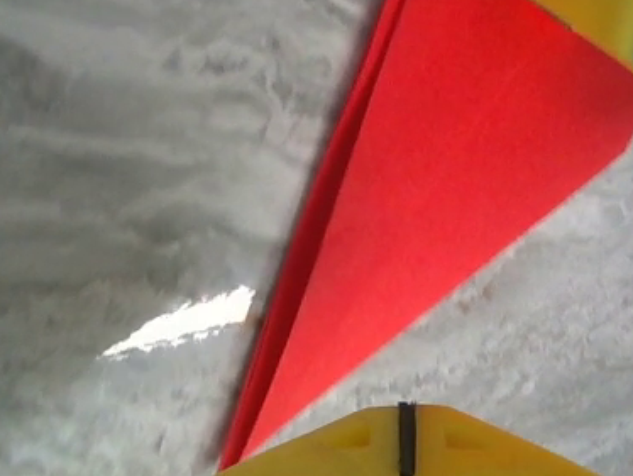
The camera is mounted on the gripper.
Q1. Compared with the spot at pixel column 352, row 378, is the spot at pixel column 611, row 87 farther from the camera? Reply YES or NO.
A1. YES

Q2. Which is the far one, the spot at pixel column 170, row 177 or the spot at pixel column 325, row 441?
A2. spot at pixel column 170, row 177

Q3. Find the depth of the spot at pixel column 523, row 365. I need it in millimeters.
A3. 173

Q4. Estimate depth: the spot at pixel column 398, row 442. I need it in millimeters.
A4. 79

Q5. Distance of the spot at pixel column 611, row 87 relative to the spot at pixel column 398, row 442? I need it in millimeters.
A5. 122

